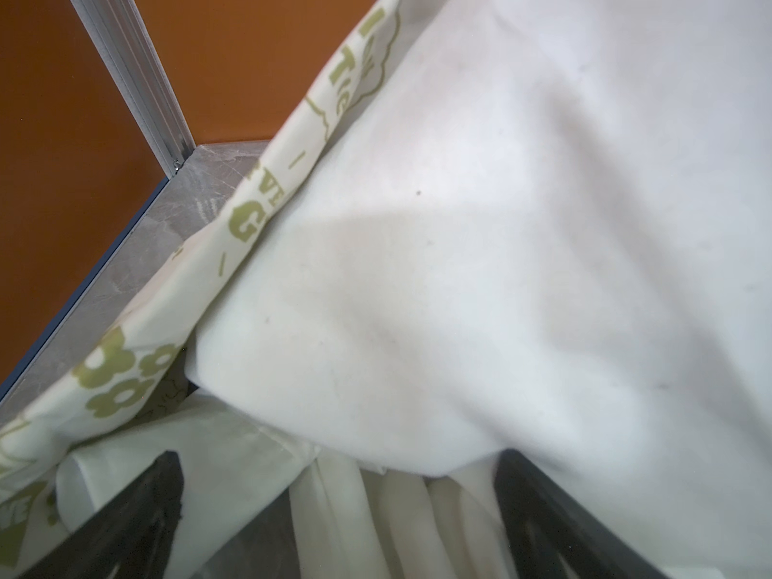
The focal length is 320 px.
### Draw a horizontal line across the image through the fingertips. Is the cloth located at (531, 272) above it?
Yes.

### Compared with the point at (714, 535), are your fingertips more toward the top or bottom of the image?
The fingertips are nearer the top of the image than the point at (714, 535).

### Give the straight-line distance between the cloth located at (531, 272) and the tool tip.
Estimated at 72 mm.

